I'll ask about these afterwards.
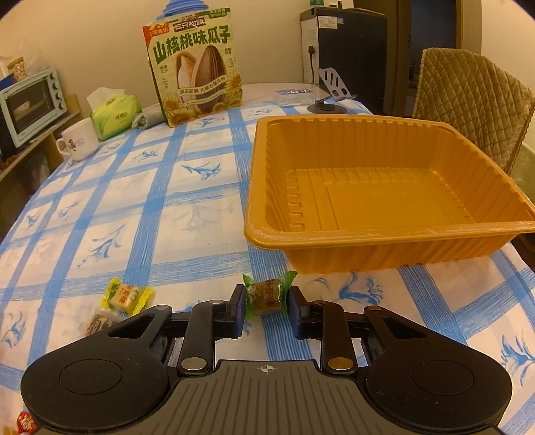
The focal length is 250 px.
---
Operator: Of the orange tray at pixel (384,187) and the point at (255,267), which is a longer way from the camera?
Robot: Looking at the orange tray at pixel (384,187) and the point at (255,267), the one further back is the orange tray at pixel (384,187).
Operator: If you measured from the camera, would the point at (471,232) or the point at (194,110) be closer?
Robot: Of the point at (194,110) and the point at (471,232), the one nearer the lens is the point at (471,232).
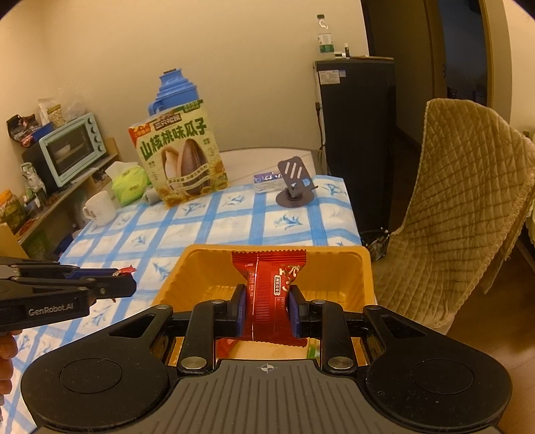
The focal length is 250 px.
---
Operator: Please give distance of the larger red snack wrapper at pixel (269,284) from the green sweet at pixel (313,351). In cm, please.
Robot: Between the larger red snack wrapper at pixel (269,284) and the green sweet at pixel (313,351), the distance is 18.3 centimeters.
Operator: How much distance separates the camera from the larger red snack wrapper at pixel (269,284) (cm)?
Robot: Relative to the camera, the larger red snack wrapper at pixel (269,284) sits at a depth of 13.6 centimeters.
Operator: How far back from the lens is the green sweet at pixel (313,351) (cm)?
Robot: The distance from the camera to the green sweet at pixel (313,351) is 26.9 centimeters.
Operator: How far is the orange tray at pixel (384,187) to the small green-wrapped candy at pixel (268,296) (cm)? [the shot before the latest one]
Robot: Measured point to point, the orange tray at pixel (384,187) and the small green-wrapped candy at pixel (268,296) are 21.3 centimeters apart.
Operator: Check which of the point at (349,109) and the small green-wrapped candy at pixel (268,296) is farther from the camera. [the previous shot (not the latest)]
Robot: Looking at the point at (349,109) and the small green-wrapped candy at pixel (268,296), the one further back is the point at (349,109).
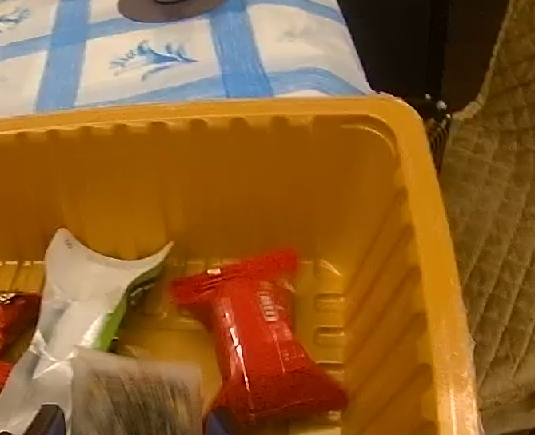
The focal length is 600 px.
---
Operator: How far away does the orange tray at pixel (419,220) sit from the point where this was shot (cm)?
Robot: The distance from the camera to the orange tray at pixel (419,220) is 18.5 centimeters.
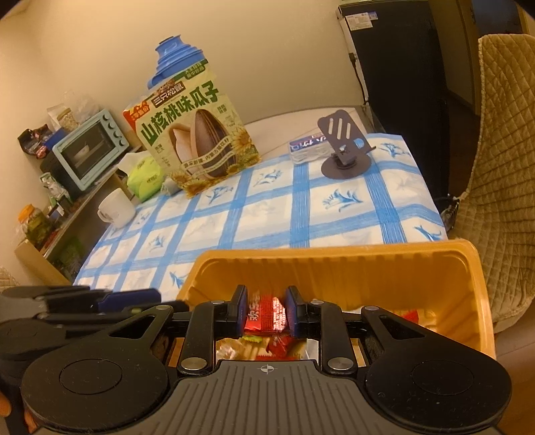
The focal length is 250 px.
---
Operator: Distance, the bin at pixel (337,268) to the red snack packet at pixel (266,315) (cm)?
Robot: The bin at pixel (337,268) and the red snack packet at pixel (266,315) sit about 10.0 centimeters from each other.
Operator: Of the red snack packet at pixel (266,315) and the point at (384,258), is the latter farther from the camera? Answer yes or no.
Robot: yes
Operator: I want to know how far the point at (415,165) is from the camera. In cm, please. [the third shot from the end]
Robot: The point at (415,165) sits 217.6 centimeters from the camera.
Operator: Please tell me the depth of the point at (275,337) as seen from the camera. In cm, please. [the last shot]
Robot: The point at (275,337) sits 21.9 centimeters from the camera.
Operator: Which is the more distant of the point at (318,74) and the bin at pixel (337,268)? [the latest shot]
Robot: Comparing the point at (318,74) with the bin at pixel (337,268), the object at greater depth is the point at (318,74).
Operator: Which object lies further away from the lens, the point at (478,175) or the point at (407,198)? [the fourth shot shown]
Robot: Of the point at (478,175) and the point at (407,198), the one with the larger depth is the point at (478,175).
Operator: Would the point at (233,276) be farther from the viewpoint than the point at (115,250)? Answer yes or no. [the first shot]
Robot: no
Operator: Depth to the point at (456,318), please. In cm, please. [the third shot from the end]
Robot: By my estimate, the point at (456,318) is 92.4 centimeters from the camera.
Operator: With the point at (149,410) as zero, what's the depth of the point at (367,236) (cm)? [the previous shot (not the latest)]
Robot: The distance from the camera to the point at (367,236) minus the distance to the point at (149,410) comes out to 9.7 centimeters.
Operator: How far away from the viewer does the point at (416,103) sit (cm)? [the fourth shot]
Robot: Along the camera's viewing axis, the point at (416,103) is 62.9 centimeters out.
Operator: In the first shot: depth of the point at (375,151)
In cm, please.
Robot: The camera is separated from the point at (375,151) by 28.9 centimeters.
